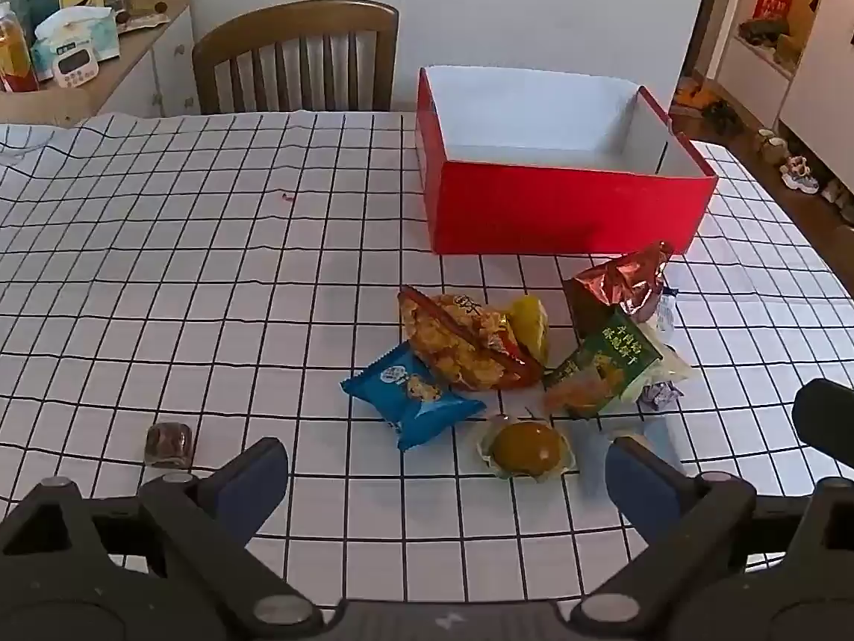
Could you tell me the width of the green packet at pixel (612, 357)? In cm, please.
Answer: Best guess: 4.9 centimeters.
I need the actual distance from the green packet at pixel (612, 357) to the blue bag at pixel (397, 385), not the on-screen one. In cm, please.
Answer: About 16.2 centimeters, straight-line.
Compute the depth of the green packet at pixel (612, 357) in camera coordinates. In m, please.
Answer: That's 0.410 meters.
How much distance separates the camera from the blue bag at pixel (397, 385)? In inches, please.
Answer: It's roughly 15.4 inches from the lens.
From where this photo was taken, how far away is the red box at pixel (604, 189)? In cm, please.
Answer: Somewhere near 49.3 centimeters.
